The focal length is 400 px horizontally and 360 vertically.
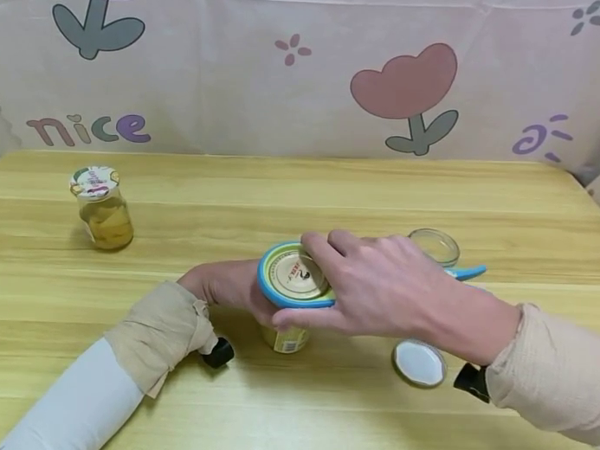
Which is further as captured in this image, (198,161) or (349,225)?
(198,161)

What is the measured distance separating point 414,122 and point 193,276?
466mm

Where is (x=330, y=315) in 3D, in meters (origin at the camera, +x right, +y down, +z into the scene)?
(0.023, 0.081, 0.346)

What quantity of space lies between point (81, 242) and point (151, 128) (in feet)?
0.790

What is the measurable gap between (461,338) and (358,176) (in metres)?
0.399

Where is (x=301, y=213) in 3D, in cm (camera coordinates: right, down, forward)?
(0.0, -2.0, 60.8)

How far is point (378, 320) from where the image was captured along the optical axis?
13.29 inches

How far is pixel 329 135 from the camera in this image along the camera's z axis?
680mm

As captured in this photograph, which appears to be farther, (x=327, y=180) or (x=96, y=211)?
(x=327, y=180)

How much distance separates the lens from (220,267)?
1.386ft

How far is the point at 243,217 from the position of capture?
23.13 inches

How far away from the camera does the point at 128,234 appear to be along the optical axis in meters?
0.521

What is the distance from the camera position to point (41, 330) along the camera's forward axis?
0.437 metres

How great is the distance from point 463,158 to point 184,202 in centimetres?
50.7

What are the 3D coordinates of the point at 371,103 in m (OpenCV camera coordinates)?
(0.108, -0.207, 0.630)

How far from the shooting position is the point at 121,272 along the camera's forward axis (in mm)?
510

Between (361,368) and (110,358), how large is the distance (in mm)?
268

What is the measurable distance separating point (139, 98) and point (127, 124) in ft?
0.197

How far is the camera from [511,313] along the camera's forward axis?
33.3 cm

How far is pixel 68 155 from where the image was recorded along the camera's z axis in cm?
63.8

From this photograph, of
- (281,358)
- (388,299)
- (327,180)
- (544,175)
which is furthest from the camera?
(544,175)

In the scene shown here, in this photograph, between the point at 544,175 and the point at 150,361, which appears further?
the point at 544,175

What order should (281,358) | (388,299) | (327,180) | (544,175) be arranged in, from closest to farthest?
(388,299), (281,358), (327,180), (544,175)
